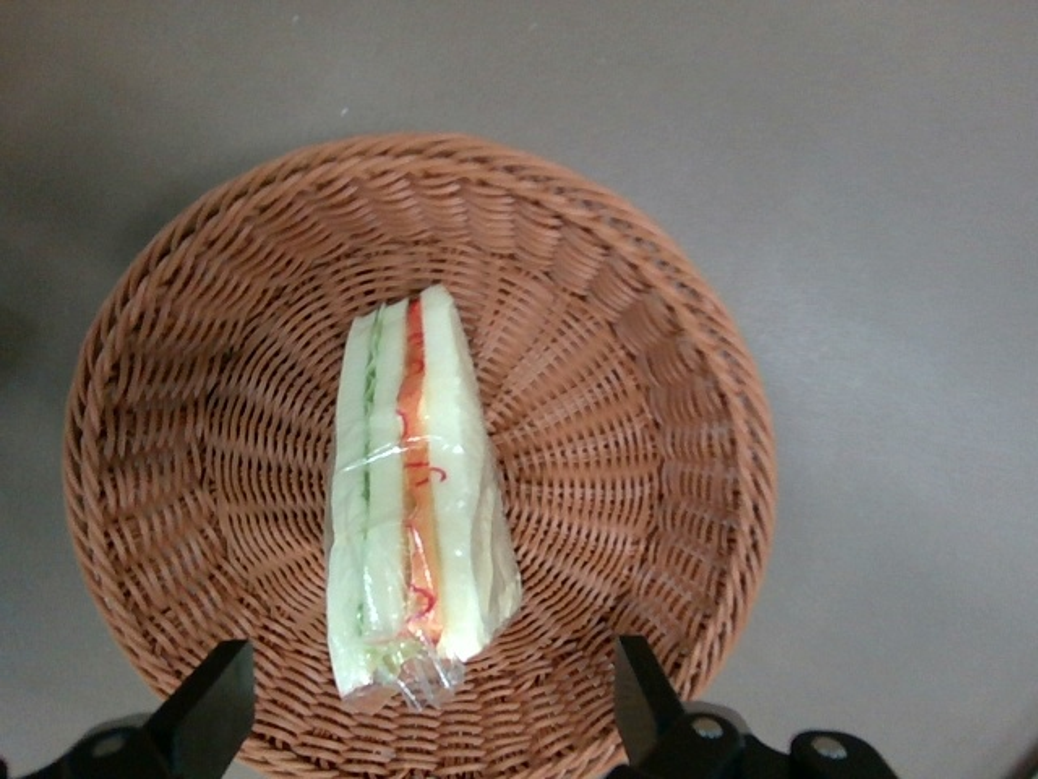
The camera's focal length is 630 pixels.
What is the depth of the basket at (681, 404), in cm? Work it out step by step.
Real size ≈ 28.7 cm
Opposite edges: (64, 456), (774, 456)
Size in the image = 774 - 64 = 710 px
Depth = focal length * real size / size in the image = 630 * 28.7 / 710 = 25.5 cm
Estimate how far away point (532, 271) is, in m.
0.278
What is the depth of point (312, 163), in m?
0.233
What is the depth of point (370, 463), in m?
0.221
